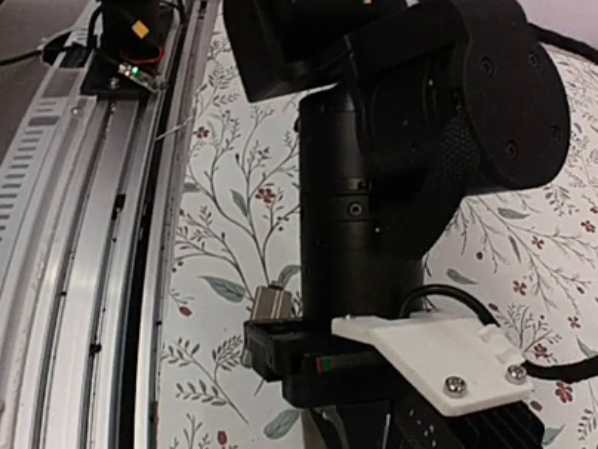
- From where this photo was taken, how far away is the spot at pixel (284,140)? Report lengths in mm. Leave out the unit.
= 447
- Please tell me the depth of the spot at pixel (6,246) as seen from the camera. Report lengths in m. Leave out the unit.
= 0.328
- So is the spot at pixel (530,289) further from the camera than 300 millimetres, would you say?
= yes
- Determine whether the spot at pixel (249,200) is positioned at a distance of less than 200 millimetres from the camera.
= no
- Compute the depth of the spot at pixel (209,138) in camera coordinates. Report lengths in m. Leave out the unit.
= 0.434
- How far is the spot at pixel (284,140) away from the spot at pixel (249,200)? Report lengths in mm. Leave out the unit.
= 83
